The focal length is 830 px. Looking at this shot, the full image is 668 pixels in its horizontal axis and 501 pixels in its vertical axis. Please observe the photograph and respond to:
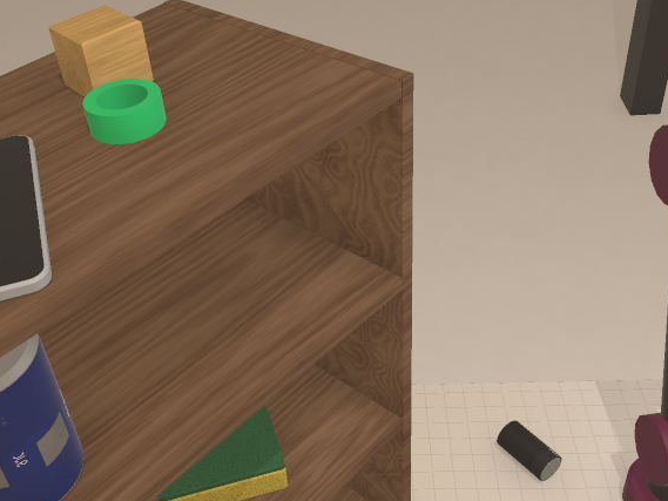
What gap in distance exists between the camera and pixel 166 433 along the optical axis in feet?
1.718

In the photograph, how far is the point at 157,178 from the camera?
456mm

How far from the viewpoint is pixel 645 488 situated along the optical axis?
0.831 metres

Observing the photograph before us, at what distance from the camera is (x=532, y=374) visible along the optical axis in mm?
1925

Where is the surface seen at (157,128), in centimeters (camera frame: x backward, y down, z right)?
(-49.6, -7.4, -10.7)

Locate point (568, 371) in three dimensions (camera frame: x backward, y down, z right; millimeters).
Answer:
(-1928, 277, 536)

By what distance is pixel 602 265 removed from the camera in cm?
221.1

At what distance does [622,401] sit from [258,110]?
0.642m

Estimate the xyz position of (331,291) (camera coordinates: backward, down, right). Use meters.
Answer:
(-0.623, 0.031, -0.002)

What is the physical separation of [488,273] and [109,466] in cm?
179.1

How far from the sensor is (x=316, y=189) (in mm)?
647

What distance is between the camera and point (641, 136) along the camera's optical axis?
2.689 m

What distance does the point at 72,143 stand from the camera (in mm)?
493

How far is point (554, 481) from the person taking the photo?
88.3cm
